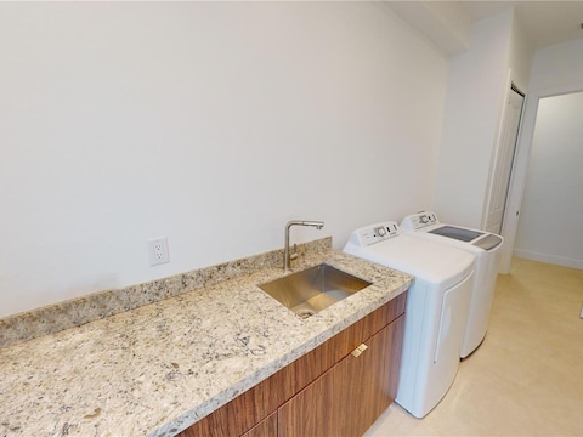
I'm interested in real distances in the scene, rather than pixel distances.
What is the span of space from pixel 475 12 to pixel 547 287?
9.78 ft

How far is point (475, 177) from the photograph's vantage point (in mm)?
2370

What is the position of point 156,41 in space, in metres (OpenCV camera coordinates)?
(-0.48, -0.63, 0.95)

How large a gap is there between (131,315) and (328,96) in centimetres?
144

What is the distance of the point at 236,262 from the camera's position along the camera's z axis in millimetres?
1284

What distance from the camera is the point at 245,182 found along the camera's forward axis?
126 cm

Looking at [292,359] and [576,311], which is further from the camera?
[576,311]

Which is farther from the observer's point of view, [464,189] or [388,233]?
[464,189]

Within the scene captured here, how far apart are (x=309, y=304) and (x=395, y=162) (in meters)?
1.34

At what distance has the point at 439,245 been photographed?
1.74 m

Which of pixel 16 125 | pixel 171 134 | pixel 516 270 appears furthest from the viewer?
pixel 516 270

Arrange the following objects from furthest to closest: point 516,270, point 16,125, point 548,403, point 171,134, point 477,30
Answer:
point 516,270, point 477,30, point 548,403, point 171,134, point 16,125

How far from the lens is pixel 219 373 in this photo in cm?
72

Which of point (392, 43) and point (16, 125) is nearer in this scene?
point (16, 125)

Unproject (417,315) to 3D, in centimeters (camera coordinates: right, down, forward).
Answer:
(65, 50, 134)

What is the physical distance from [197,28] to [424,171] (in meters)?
2.19

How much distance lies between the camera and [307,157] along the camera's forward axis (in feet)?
4.87

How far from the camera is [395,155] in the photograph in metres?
2.07

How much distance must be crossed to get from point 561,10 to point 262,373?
135 inches

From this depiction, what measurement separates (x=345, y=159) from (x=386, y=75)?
2.33ft

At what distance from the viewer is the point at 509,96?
7.74ft

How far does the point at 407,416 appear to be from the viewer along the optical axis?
1.50 meters

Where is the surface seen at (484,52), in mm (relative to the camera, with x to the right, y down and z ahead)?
(1653, -1417, 2204)
